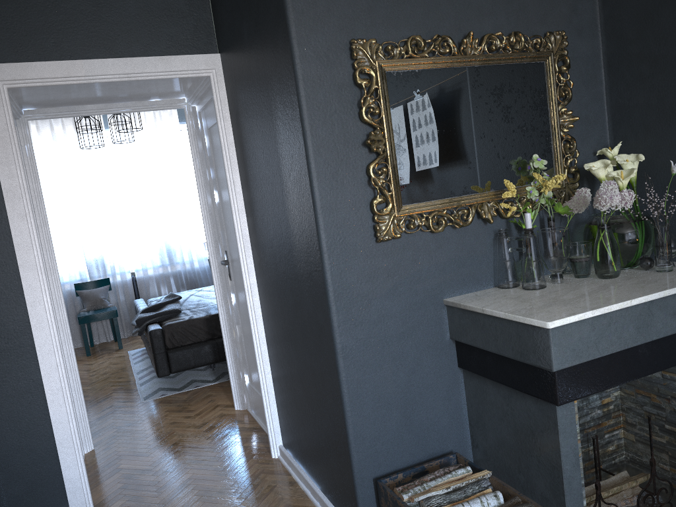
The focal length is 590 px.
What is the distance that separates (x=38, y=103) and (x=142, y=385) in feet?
8.75

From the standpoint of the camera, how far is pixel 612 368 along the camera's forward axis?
2.04 metres

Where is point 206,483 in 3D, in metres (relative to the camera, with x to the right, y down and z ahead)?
(-0.72, 1.21, 3.20)

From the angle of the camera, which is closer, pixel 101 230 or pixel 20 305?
pixel 20 305

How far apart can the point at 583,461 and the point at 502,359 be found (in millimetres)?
960

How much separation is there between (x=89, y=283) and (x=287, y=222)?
536 centimetres

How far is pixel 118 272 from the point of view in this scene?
24.0ft

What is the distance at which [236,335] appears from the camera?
4140 millimetres

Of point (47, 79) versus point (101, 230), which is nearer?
point (47, 79)

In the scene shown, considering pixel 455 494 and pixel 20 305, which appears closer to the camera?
pixel 455 494

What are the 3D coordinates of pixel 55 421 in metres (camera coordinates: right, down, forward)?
(-1.41, 0.79, 2.91)

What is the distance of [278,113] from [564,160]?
1.27 metres

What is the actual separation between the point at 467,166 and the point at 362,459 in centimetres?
127

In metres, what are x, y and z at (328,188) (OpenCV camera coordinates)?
(-0.04, -0.28, 2.21)

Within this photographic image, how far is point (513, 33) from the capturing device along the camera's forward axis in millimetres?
2448

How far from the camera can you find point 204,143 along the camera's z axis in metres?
3.97

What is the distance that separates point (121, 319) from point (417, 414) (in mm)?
5754

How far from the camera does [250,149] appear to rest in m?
2.89

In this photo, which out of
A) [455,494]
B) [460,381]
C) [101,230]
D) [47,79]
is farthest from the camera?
[101,230]

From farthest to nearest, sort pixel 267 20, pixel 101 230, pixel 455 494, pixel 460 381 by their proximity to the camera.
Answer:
pixel 101 230, pixel 460 381, pixel 267 20, pixel 455 494

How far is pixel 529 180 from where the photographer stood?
8.36 ft

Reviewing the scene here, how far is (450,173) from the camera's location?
7.85ft

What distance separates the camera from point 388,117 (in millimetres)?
2257
